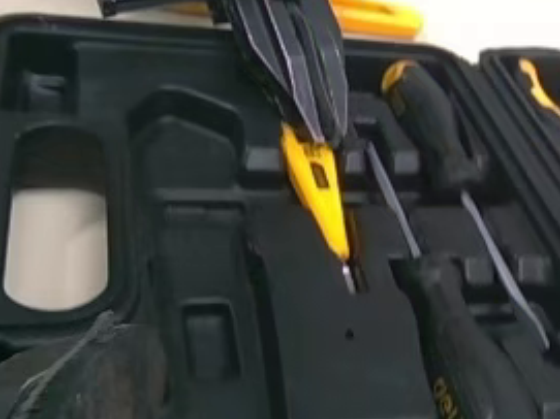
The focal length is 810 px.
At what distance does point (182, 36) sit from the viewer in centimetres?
32.7

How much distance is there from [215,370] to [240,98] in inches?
4.81

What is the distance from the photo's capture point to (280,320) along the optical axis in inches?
8.76

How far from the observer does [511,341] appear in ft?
0.747

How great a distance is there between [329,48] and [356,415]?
14.9cm

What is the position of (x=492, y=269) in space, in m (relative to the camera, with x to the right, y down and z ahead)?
(0.068, 0.019, 0.255)

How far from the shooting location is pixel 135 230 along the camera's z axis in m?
0.243

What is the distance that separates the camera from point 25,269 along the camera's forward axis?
243 mm

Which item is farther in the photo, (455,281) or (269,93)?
(269,93)

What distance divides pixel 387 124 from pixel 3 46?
0.138 metres

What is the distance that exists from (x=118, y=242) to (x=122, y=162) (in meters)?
0.041

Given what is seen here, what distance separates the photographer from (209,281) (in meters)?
0.245

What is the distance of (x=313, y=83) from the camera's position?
29.6 centimetres

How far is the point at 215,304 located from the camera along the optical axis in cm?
23.9

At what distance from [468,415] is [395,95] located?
0.520 feet

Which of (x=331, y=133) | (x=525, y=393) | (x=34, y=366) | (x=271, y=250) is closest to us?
(x=34, y=366)

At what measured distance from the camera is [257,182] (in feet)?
0.935

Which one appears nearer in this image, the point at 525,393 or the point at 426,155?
the point at 525,393

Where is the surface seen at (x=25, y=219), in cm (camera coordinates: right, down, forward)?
(-7.6, 0.4, 26.0)

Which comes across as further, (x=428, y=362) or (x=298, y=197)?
(x=298, y=197)

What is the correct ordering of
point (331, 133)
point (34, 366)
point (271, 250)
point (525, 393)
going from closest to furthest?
point (34, 366) < point (525, 393) < point (271, 250) < point (331, 133)

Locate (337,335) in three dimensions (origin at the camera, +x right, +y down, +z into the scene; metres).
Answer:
(0.016, 0.035, 0.222)

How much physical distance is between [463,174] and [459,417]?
0.109 metres
